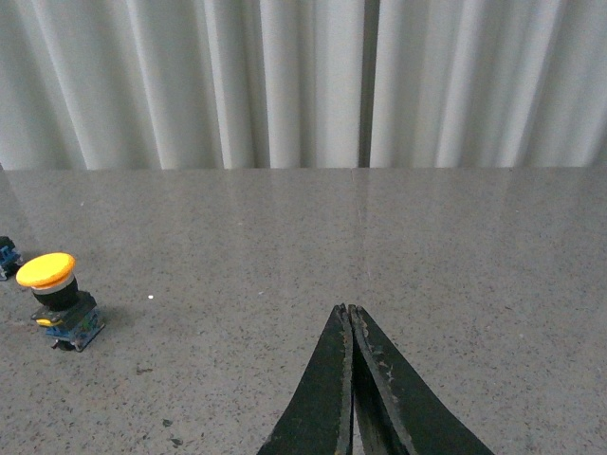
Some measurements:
Find the distance between the point at column 101, row 211 and the point at column 429, row 307.
A: 46.1 centimeters
B: 12.7 centimeters
C: 6.7 centimeters
D: 24.2 centimeters
Answer:
A
Quick one: the point at column 422, row 237 or the point at column 97, row 135, which is farther out from the camera?
A: the point at column 97, row 135
B: the point at column 422, row 237
Answer:
A
Find which of the point at column 118, row 225 and the point at column 429, row 307 lies farther from the camera.
A: the point at column 118, row 225
B: the point at column 429, row 307
Answer:
A
So how far away from us is the point at column 160, row 329 in this picture?
A: 55.0 centimeters
B: 145.2 centimeters
C: 89.4 centimeters
D: 33.9 centimeters
Answer:
D
I'm checking: the point at column 101, row 211 further than 40 centimeters from the camera?
A: Yes
B: No
Answer:
A
how far away is the point at column 97, row 135 from the point at column 422, row 237
A: 37.7 centimeters
B: 59.6 centimeters
C: 15.1 centimeters
D: 23.9 centimeters
Answer:
B
I'm wondering how far the point at column 452, row 206 is from the point at column 160, row 329.
A: 42.2 centimeters
B: 82.2 centimeters
Answer:
A
